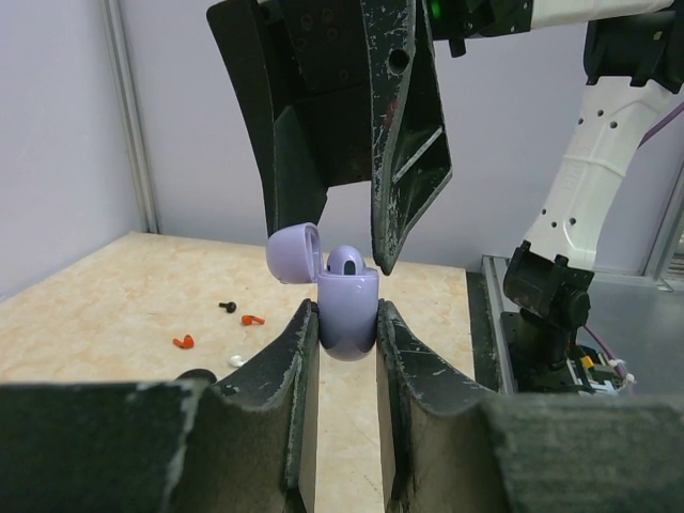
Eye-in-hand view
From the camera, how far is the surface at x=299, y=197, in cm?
Roughly 19.0 cm from the viewpoint.
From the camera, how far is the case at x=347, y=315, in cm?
Roughly 12.7 cm from the viewpoint.
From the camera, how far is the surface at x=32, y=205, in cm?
Roughly 67.2 cm from the viewpoint.
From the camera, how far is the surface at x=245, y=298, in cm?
Roughly 66.0 cm from the viewpoint.
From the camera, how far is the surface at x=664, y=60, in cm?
Roughly 37.7 cm from the viewpoint.
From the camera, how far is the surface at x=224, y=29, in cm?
Roughly 17.5 cm from the viewpoint.
